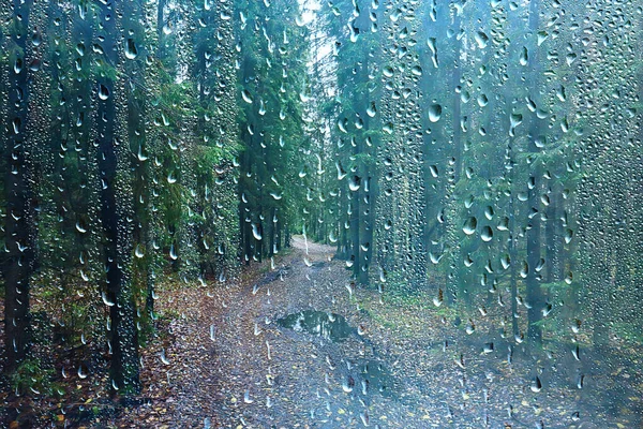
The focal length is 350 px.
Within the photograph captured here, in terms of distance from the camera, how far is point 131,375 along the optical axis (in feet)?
9.04

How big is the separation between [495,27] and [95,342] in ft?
13.9

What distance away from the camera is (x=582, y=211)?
9.56ft

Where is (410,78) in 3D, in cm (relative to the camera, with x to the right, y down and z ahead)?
(107, -162, 418)

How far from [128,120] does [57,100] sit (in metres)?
0.50

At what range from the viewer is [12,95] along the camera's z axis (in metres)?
2.15

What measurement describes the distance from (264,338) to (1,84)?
3489 millimetres

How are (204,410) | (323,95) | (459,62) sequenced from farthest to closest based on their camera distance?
(323,95)
(459,62)
(204,410)

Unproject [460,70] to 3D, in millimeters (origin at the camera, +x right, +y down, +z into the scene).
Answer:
(1661, -1725, 4199)

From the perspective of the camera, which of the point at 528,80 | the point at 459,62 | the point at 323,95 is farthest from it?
the point at 323,95

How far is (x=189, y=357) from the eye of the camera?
3.30m

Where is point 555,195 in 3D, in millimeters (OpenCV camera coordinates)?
(2177, -174, 3262)

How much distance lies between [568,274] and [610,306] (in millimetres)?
451

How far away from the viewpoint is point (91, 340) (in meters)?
2.62

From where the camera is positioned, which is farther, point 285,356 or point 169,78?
point 285,356

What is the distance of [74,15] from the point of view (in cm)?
233

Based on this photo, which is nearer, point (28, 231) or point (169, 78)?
point (28, 231)

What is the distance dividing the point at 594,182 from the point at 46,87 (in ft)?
13.3

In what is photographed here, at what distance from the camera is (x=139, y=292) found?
2848 mm

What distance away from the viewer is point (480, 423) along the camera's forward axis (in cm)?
296

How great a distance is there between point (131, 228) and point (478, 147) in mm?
3964

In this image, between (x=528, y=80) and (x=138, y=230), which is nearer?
(x=138, y=230)

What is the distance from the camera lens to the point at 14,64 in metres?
2.11
